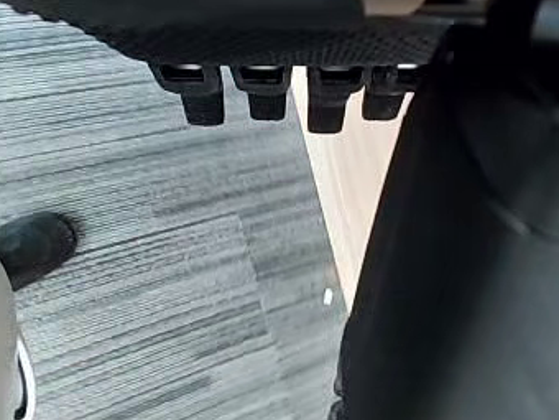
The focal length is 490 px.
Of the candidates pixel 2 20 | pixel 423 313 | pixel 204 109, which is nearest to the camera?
pixel 423 313

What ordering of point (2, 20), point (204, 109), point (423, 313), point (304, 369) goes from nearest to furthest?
point (423, 313), point (204, 109), point (2, 20), point (304, 369)

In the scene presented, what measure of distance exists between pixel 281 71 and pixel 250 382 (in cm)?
60.5

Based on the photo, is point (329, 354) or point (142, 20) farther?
point (329, 354)

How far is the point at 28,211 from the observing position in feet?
1.872

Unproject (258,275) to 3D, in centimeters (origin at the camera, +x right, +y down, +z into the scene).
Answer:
(-2.6, 8.8, 66.5)

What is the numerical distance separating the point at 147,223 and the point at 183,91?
506 mm

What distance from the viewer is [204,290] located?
63.9 cm

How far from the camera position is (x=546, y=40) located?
4.7 centimetres

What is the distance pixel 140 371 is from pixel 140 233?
0.552 ft

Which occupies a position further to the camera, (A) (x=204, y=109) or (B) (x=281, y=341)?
(B) (x=281, y=341)

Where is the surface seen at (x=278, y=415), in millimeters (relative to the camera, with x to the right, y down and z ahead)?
(0, 277, 669)

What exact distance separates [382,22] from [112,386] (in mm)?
620

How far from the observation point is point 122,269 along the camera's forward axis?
605mm

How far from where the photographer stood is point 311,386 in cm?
68.7

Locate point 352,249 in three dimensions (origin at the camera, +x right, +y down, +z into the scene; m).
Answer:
(0.102, 0.054, 0.675)

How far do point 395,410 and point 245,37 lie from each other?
55 millimetres

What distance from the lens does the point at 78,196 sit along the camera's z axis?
59.0 centimetres

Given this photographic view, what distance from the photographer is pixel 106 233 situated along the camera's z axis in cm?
59.9

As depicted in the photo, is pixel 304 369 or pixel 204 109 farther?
pixel 304 369

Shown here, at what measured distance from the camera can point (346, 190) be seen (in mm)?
664

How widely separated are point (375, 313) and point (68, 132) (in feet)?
1.955

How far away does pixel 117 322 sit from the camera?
0.601 metres
